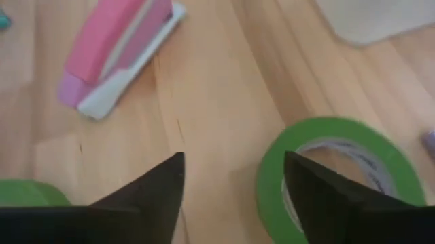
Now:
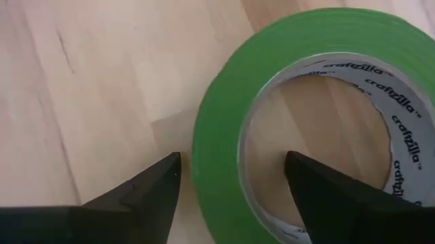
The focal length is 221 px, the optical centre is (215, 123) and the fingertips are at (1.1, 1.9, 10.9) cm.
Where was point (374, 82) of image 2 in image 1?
[354, 152]
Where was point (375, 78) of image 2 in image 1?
[353, 150]
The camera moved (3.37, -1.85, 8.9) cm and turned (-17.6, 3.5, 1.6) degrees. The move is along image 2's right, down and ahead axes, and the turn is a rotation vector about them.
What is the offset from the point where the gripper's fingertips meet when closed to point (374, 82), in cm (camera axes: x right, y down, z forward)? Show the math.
Same point in image 1: (354, 152)
Lens distortion: small
Without the rotation = (354, 152) rotated by (17.6, -3.5, -1.6) degrees = (337, 80)
Parallax in x = 337 − 374 = -37 px
Pixels from centre = 337 − 215 = 122 px
Depth = (focal length × move right − pixels from centre × move ahead) / parallax = (221 × 3.37 − 122 × 8.9) / (-37) = (744.77 − 1085.8) / (-37) = -341.03 / (-37) = 9.2 cm
Right of the camera = (x − centre x) × depth / focal length = (374 − 215) × 9.2 / 221 = 6.6 cm
Down from the camera = (y − centre y) × depth / focal length = (82 − 123) × 9.2 / 221 = -1.7 cm
From the fingertips = (right, down, depth) − fingertips = (6.6, -1.7, 9.2) − (1.1, 1.9, 10.9) = (5.5, -3.6, -1.7) cm
If I closed now, would that point be between the fingertips? no
